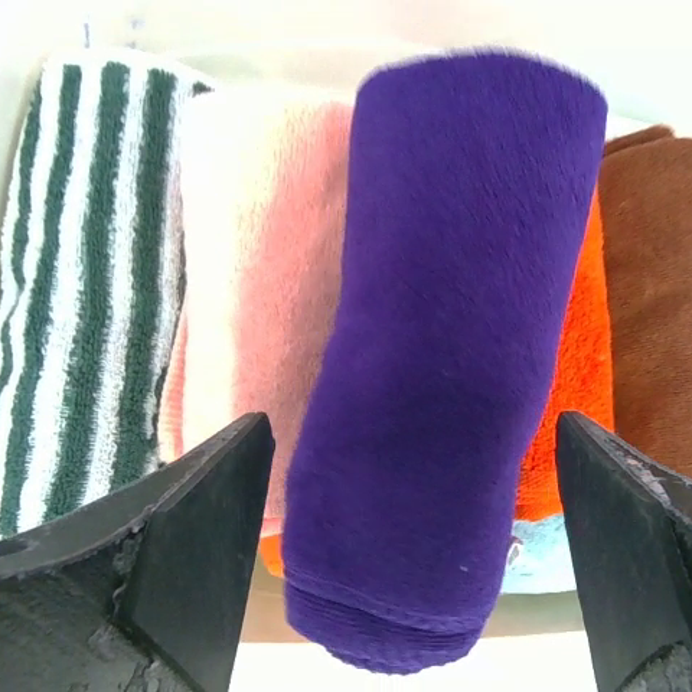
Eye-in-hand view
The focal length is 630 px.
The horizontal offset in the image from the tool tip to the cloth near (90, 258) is 11.0 cm left.
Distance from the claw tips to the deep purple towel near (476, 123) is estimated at 7.4 cm.
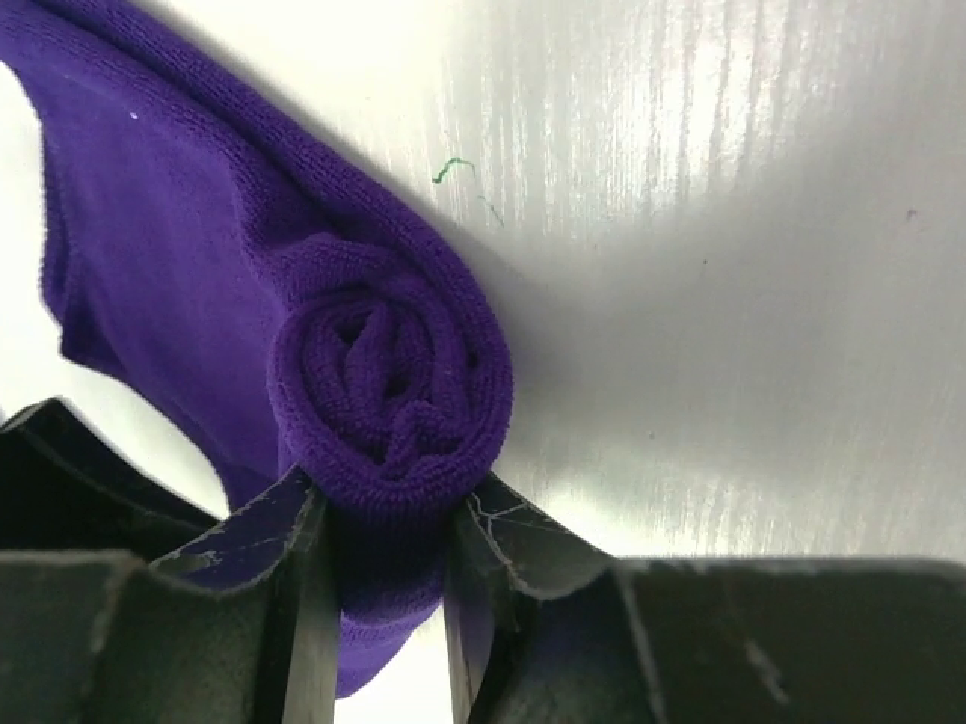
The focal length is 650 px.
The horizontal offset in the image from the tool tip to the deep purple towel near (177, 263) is 6.4 cm left.
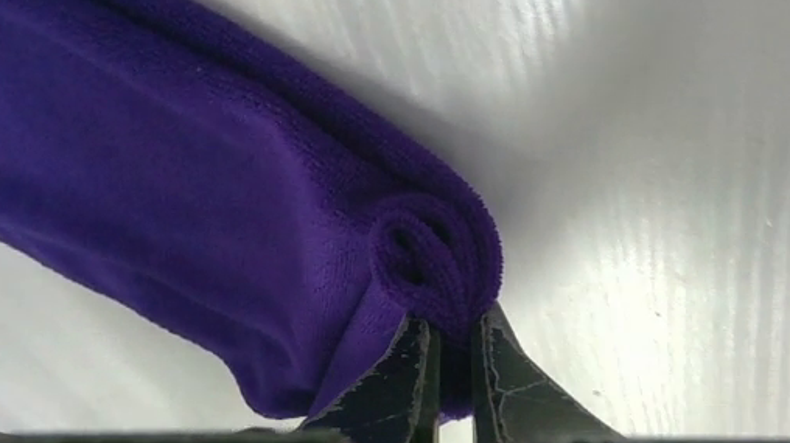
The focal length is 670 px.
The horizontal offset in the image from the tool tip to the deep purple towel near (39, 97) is 11.2 cm left.
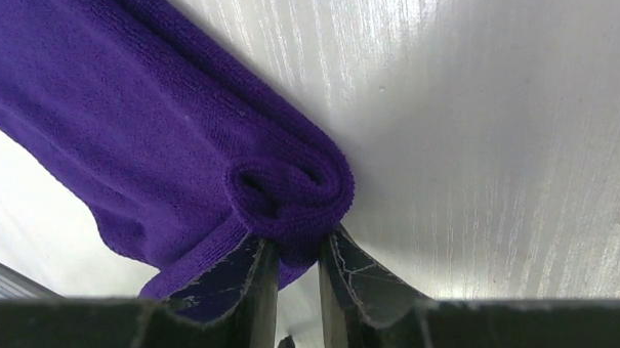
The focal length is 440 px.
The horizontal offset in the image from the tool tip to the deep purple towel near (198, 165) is 3.6 cm left.
